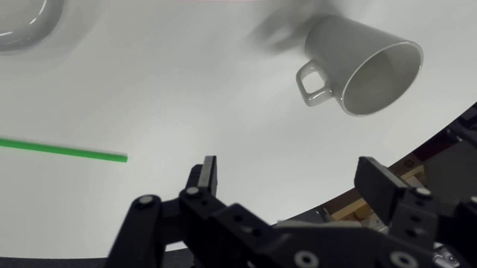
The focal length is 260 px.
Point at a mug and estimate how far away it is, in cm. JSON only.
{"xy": [368, 55], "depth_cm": 23.6}
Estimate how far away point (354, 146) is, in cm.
52.5
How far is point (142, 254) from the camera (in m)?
0.078
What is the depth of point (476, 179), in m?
1.237
